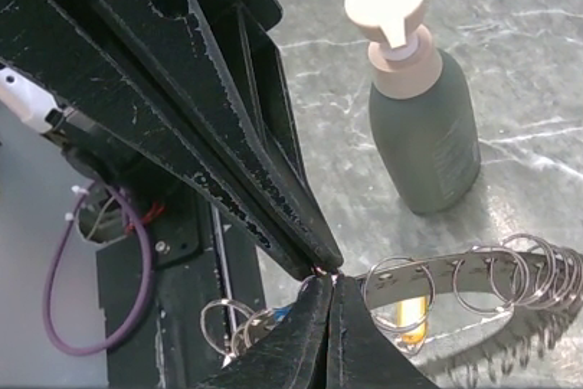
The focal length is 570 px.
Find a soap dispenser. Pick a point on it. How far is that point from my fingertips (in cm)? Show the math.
Where the fingertips would meet: pixel (332, 287), depth ~ 14.9 cm
Soap dispenser: pixel (421, 111), depth ~ 37.5 cm
Ahead = object depth - fingertip depth = 37.5 - 14.9 = 22.6 cm
Right of the fingertips ~ 5.0 cm
Down from the fingertips ~ -8.8 cm
Total distance = sqrt(ahead**2 + right**2 + down**2) = sqrt(22.6**2 + 5.0**2 + (-8.8)**2) = 24.8 cm
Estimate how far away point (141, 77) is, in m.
0.129
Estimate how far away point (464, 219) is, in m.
0.472
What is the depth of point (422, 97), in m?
0.368
